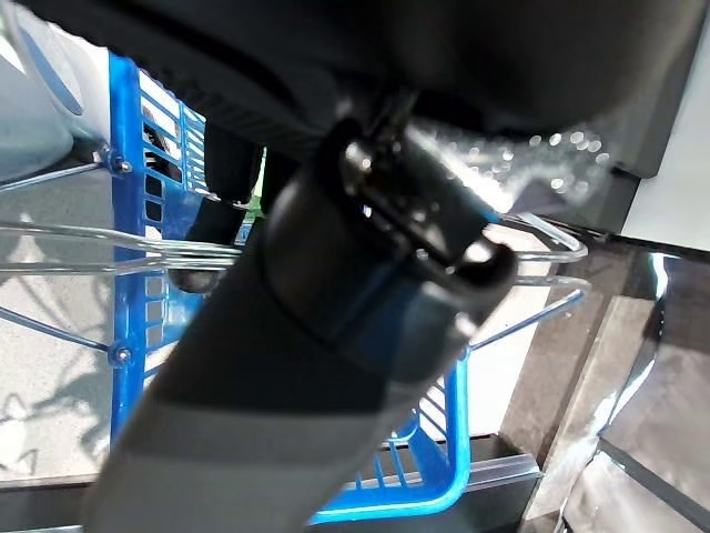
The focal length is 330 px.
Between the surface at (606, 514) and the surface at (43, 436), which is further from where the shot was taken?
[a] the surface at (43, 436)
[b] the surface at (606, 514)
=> b
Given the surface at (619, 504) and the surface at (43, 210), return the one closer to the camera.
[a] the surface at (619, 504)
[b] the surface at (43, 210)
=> b
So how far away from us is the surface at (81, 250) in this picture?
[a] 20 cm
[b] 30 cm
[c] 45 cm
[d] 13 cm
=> c
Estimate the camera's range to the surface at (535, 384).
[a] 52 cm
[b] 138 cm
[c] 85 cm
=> c
